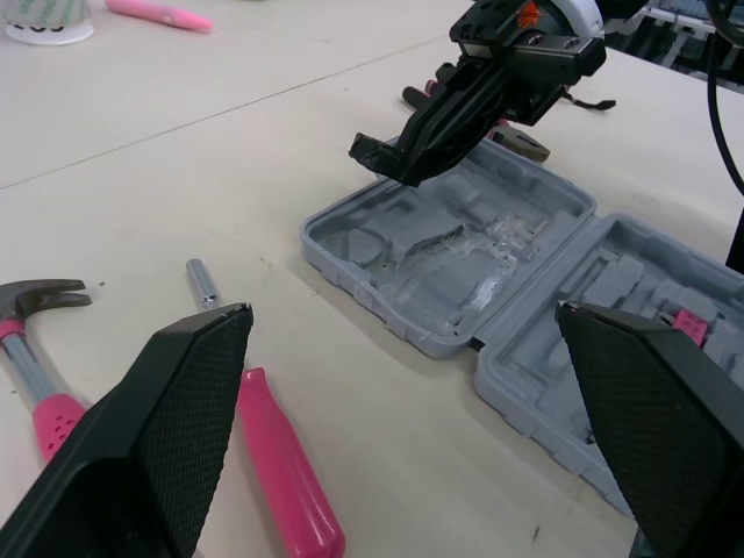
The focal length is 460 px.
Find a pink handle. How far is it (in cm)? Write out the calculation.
Pixel: (310, 531)
Edges: (259, 480), (306, 458)
Span in pixels = √((306 − 259)² + (480 − 458)²) = 52 px
Actual span ≈ 1.9 cm
Depth = focal length × actual span ÷ span in pixels = 460 × 1.9 ÷ 52 = 16.8 cm
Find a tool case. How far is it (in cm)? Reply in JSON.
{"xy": [466, 258], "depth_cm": 28.9}
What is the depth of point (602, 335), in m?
0.09
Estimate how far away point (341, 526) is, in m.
0.18
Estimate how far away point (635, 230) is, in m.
0.32
